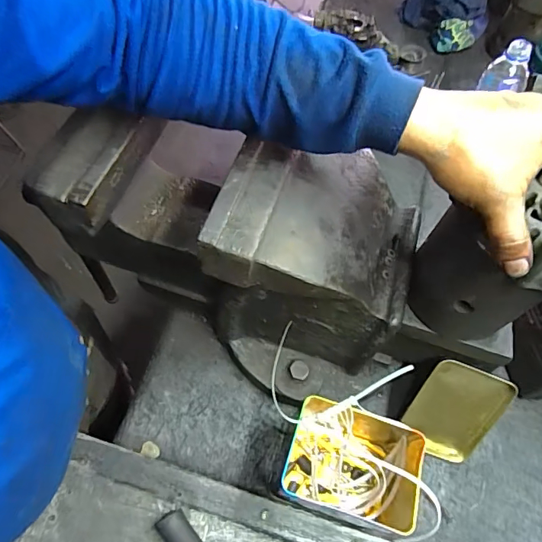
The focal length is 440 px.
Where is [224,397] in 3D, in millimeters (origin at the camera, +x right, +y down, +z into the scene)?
(-57, 157, 549)

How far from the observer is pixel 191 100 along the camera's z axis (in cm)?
32.6

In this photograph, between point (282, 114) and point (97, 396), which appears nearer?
point (282, 114)

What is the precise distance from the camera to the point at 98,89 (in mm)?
310

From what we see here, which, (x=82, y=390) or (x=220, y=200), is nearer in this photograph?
(x=220, y=200)

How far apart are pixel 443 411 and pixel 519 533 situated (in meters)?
0.163

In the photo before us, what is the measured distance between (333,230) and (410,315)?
0.135 metres

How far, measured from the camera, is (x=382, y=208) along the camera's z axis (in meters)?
0.448

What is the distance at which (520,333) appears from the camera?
1.828 feet

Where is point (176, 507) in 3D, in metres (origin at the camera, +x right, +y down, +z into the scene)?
(-0.099, 0.247, 0.463)

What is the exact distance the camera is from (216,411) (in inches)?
21.26

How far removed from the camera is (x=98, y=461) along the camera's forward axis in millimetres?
483

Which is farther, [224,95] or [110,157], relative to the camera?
[110,157]

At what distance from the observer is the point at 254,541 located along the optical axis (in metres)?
0.453

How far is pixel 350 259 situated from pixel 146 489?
32.6cm

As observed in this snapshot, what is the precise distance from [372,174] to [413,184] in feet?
1.103

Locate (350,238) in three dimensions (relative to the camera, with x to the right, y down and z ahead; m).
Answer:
(0.072, -0.029, 0.401)

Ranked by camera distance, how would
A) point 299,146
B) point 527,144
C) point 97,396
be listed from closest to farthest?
point 527,144 < point 299,146 < point 97,396

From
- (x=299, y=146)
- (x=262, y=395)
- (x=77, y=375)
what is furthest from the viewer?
(x=262, y=395)

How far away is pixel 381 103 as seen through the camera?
0.299m

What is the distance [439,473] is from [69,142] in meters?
0.534

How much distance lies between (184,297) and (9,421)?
0.918ft

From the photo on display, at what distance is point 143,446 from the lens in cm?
51.2
